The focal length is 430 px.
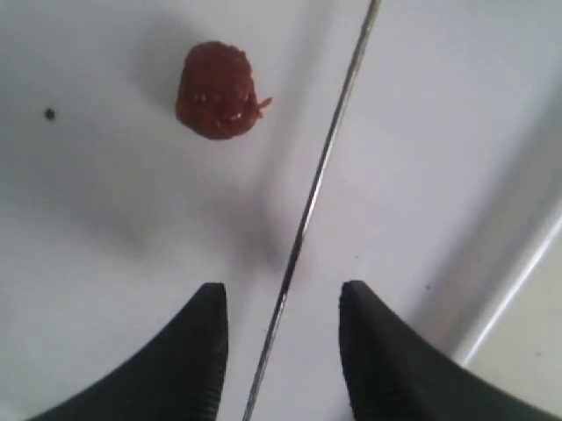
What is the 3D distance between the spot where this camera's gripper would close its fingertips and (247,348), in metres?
0.031

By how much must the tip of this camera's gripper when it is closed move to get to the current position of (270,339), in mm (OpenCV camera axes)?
(-4, 14, 22)

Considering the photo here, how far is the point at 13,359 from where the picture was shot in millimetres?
150

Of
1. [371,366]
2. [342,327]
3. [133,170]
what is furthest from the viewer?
[133,170]

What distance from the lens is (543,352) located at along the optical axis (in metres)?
0.137

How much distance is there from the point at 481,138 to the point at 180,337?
0.097 m

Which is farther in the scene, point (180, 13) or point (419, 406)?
point (180, 13)

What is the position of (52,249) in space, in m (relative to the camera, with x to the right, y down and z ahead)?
(-0.074, 0.018, 0.142)

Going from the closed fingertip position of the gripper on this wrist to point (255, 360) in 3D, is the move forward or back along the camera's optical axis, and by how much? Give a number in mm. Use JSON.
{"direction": "forward", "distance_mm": 23}

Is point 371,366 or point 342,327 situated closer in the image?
point 371,366

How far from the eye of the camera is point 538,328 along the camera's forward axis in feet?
0.446

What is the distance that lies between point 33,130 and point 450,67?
12.5cm

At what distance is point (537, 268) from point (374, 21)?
0.291 feet

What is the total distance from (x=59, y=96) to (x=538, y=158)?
0.142 meters

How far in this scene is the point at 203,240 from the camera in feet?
0.450

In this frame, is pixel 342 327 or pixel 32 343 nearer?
pixel 342 327

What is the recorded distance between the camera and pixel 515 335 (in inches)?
5.38

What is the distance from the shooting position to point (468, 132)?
0.125 m

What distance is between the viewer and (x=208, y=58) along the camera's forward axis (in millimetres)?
107

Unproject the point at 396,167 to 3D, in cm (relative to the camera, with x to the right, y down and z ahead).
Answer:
(3.5, -0.8, 12.8)

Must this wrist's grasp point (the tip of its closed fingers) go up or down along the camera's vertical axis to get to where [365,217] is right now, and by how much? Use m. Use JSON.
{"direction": "up", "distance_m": 0.026}

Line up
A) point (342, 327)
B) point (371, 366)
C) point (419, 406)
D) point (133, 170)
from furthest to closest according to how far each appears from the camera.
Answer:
point (133, 170)
point (342, 327)
point (371, 366)
point (419, 406)

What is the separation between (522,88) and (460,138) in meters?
0.021

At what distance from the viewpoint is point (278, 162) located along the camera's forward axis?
131 mm

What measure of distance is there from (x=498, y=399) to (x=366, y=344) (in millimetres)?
30

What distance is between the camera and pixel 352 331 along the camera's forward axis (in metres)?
0.103

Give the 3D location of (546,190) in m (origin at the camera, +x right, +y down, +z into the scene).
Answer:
(0.075, -0.001, 0.123)
